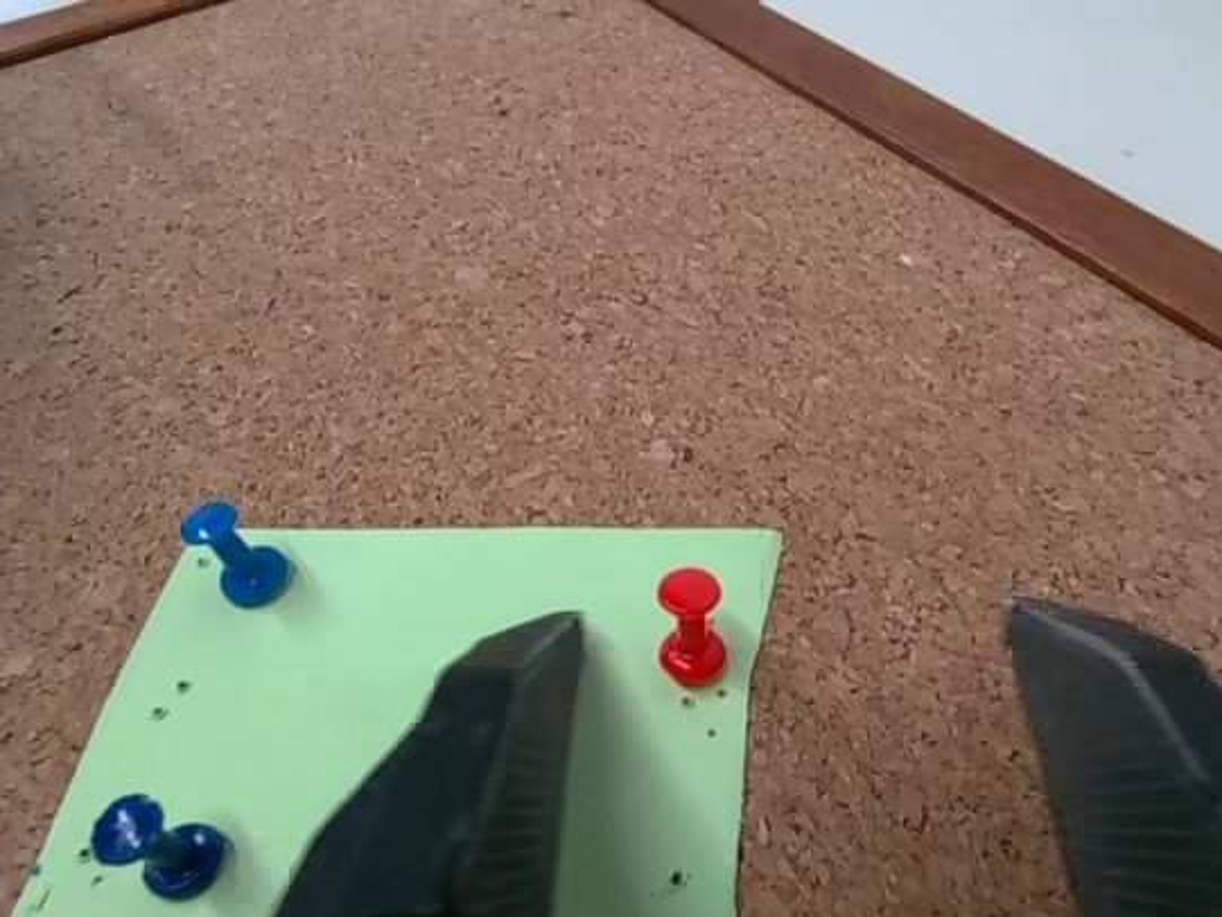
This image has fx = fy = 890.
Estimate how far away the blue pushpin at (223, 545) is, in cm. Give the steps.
Real size ≈ 1.4 cm
Edge pixels: (191, 513), (276, 597)
Size in pixels = √((276 − 191)² + (597 − 513)²) = 120 px
Depth = focal length × real size / size in pixels = 890 × 1.4 / 120 = 10.4 cm
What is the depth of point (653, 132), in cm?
17.7
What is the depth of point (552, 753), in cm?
9.3
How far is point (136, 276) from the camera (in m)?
0.16
